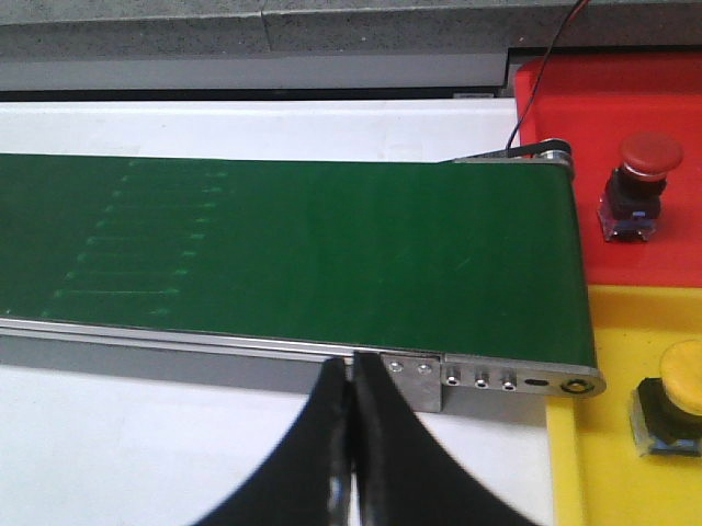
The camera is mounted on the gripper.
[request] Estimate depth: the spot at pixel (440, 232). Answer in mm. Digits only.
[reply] 337
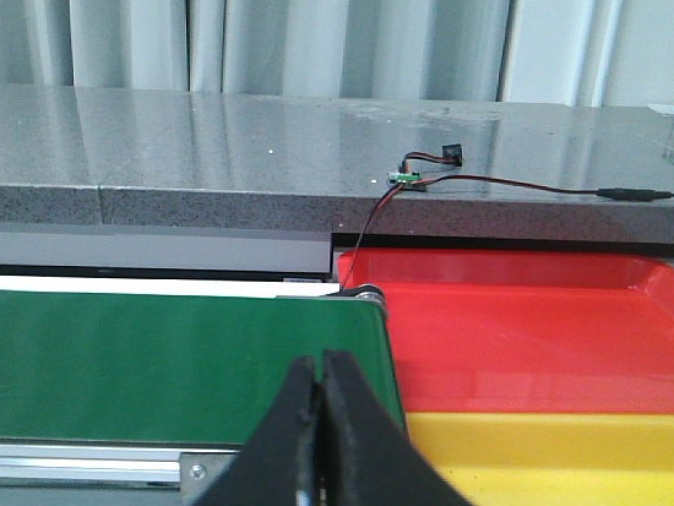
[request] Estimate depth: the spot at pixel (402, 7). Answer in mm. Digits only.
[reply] 1170
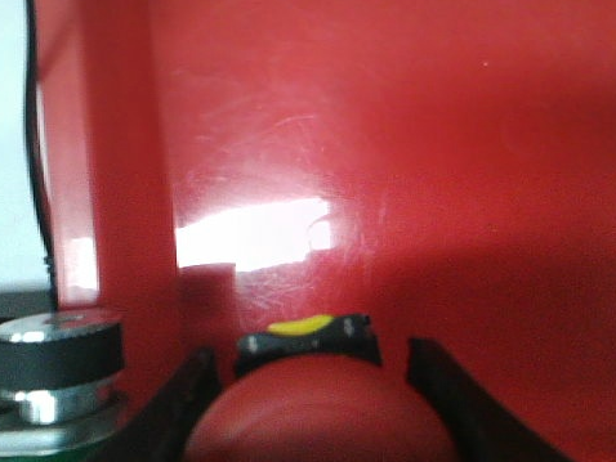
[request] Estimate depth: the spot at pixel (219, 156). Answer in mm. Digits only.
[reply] 199
